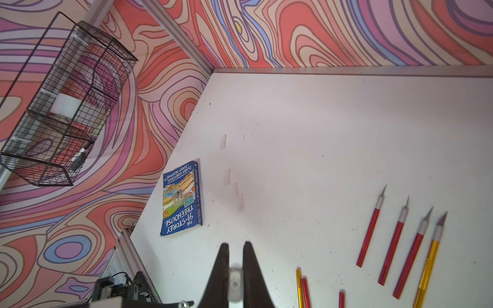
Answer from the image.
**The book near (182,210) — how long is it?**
7.7 inches

